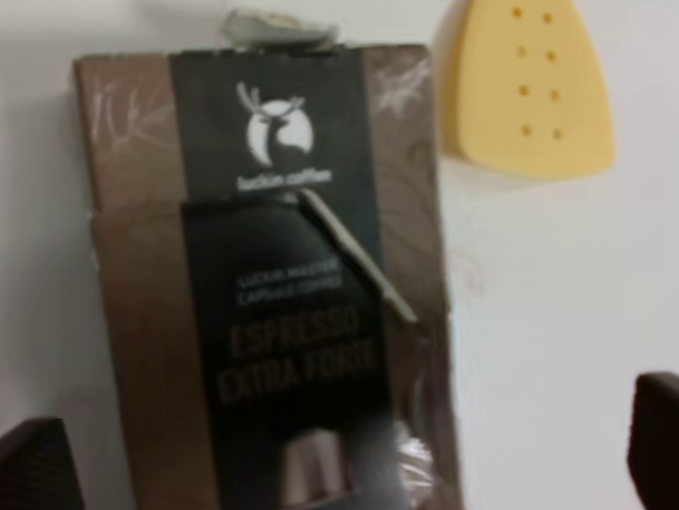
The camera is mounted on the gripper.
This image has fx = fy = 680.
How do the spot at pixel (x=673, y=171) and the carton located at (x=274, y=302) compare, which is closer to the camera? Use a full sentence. Measured from the camera, the closer of the spot at pixel (x=673, y=171) and the carton located at (x=274, y=302) is the carton located at (x=274, y=302).
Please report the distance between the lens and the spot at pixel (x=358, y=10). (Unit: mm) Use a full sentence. The camera is separated from the spot at pixel (x=358, y=10) by 231 millimetres.
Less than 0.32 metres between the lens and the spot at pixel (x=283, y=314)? yep
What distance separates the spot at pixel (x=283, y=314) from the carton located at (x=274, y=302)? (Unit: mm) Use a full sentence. The direct distance between the spot at pixel (x=283, y=314) and the carton located at (x=274, y=302) works out to 3 millimetres.
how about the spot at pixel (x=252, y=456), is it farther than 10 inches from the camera nope
